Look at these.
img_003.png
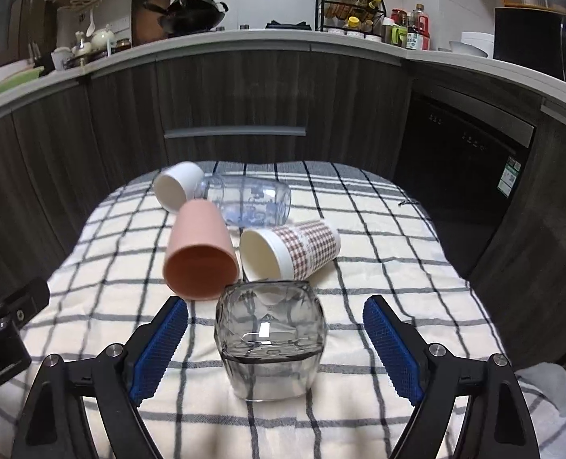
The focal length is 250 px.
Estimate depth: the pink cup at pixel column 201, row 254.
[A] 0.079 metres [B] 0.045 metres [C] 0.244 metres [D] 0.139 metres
C
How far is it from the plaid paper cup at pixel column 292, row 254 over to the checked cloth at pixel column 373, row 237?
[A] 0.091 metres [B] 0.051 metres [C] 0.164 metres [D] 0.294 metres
C
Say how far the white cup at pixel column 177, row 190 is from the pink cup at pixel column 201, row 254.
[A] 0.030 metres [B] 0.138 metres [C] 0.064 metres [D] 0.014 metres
B
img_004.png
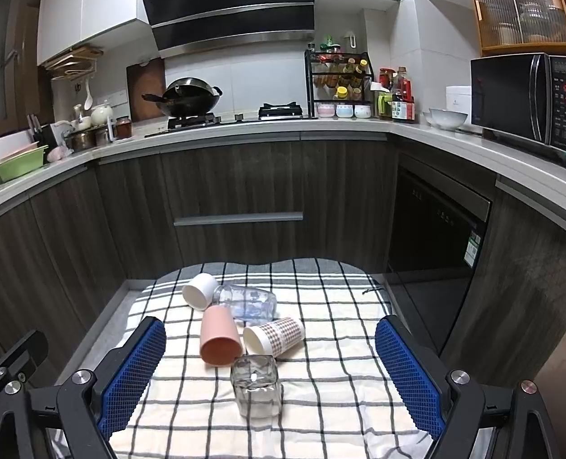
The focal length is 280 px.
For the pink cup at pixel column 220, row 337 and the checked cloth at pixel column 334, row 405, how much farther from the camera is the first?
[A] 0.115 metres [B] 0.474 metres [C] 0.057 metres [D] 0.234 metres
C
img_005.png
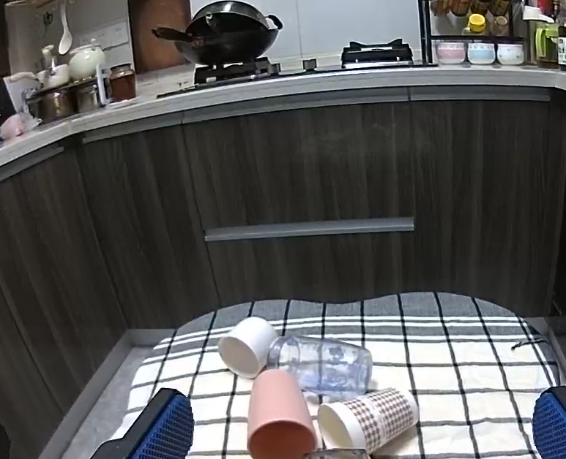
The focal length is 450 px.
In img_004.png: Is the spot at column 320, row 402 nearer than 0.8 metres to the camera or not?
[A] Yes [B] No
A
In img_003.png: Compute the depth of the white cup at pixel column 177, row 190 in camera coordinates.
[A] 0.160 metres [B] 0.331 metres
B
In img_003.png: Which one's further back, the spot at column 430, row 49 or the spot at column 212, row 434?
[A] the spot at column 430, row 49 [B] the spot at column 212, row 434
A
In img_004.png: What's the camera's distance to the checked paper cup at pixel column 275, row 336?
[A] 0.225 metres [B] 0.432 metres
B
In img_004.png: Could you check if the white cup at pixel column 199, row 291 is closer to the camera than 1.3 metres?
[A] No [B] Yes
B
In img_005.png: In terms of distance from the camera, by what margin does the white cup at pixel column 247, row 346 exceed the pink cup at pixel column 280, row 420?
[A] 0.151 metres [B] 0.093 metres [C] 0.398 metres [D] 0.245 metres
A
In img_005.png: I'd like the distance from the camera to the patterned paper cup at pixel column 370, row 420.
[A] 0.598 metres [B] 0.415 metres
B
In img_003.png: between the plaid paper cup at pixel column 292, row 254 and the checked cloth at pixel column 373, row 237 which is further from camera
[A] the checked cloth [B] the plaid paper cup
A
